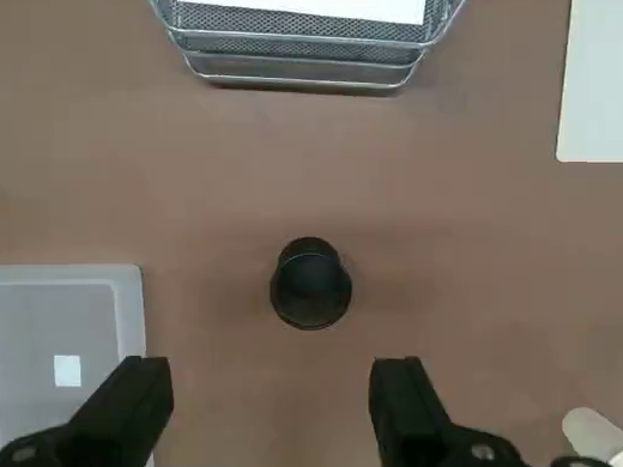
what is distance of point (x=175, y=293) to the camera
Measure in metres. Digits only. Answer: 0.606
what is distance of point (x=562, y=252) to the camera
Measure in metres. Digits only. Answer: 0.608
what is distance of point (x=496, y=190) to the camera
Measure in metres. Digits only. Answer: 0.589
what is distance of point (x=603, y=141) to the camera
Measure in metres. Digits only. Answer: 0.579
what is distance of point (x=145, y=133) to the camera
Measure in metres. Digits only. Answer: 0.563
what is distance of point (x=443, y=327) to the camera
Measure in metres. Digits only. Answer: 0.625
